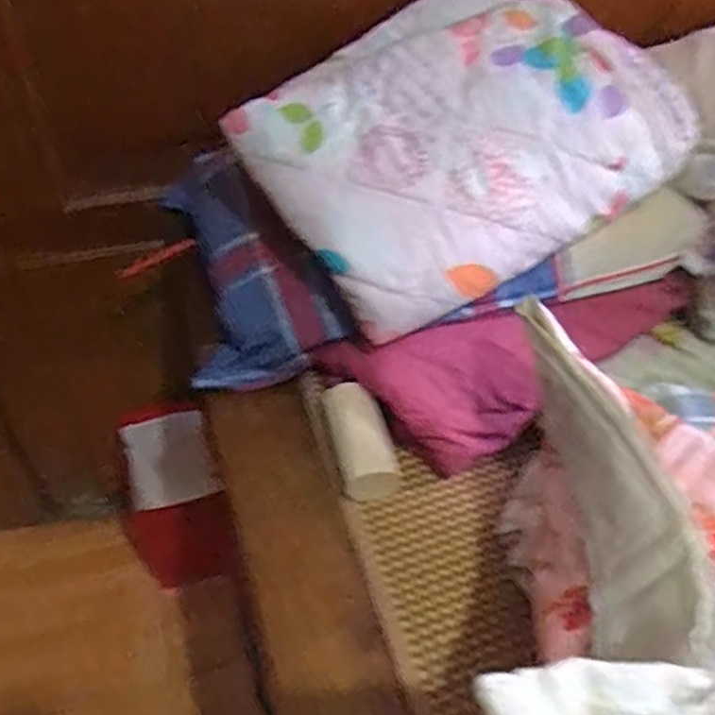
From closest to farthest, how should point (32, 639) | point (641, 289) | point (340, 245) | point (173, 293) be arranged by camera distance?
point (340, 245) < point (641, 289) < point (173, 293) < point (32, 639)

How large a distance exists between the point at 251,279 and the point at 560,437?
389mm

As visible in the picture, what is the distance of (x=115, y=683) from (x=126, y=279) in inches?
28.47

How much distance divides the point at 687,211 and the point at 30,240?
822 mm

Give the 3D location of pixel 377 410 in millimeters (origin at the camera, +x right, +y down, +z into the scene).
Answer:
(22, 59, 822)

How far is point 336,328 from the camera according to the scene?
0.825 m

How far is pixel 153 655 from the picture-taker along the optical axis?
1.288 meters

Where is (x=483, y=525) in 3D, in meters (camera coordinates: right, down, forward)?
(0.133, 0.178, 0.780)

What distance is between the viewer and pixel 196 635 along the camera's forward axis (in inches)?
51.11

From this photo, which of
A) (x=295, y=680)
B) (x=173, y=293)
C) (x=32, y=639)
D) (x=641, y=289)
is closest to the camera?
(x=295, y=680)

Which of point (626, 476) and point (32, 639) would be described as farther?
point (32, 639)

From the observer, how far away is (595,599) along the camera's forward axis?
0.487 m

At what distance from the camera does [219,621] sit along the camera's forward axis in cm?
129.4

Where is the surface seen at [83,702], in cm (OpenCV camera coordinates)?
(-47.7, 60.0, 126.5)

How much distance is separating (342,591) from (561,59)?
0.621 meters

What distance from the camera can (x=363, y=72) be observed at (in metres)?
0.812

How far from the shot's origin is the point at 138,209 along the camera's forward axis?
3.233 feet

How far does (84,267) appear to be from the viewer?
1.018 metres

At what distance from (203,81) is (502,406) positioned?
0.558 m

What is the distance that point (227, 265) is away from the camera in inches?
35.52

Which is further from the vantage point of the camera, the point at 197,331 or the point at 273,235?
the point at 197,331

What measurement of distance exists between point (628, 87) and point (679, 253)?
21.3cm

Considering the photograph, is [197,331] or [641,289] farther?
[197,331]
